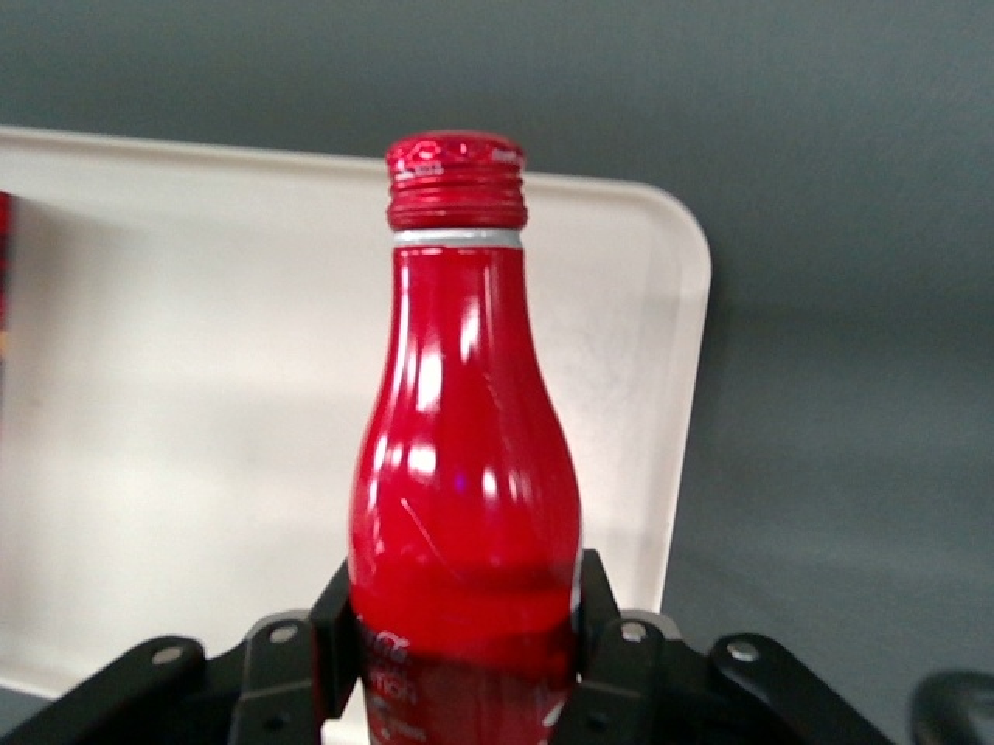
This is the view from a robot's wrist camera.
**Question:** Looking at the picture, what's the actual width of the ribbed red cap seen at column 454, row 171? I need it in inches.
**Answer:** 0.6 in

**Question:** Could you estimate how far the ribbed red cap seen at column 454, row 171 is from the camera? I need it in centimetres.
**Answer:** 9.6 cm

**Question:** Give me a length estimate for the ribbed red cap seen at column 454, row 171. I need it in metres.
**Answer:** 0.022 m

